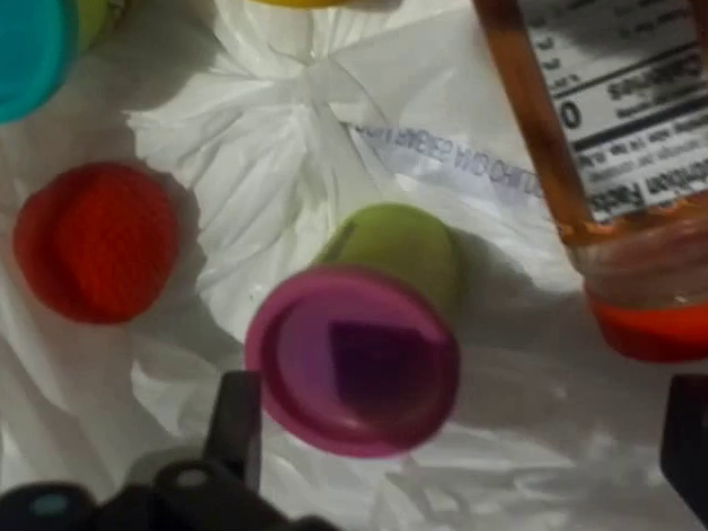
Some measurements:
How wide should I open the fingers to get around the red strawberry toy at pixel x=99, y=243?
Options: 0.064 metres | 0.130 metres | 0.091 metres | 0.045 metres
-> 0.045 metres
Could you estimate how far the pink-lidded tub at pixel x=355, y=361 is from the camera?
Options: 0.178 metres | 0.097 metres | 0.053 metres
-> 0.178 metres
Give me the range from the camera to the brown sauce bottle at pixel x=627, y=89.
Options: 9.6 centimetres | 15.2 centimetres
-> 15.2 centimetres
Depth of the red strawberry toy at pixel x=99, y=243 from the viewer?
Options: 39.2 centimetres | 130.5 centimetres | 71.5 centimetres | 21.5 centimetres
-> 21.5 centimetres
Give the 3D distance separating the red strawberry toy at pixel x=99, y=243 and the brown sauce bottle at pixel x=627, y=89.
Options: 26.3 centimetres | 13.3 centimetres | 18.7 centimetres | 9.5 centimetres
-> 13.3 centimetres
